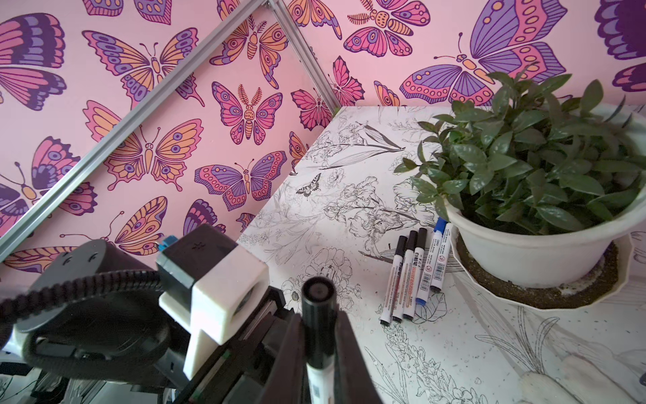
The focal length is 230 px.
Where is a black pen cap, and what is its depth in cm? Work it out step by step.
Location: (319, 292)
Edges: (319, 276), (319, 368)
Apparent span = 368 - 276 = 92 px
Real span ≈ 3.5 cm
Distance = focal length × real span / apparent span = 230 × 3.5 / 92 = 8.8 cm
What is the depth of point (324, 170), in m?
0.647
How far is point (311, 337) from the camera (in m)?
0.084
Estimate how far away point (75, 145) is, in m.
0.516
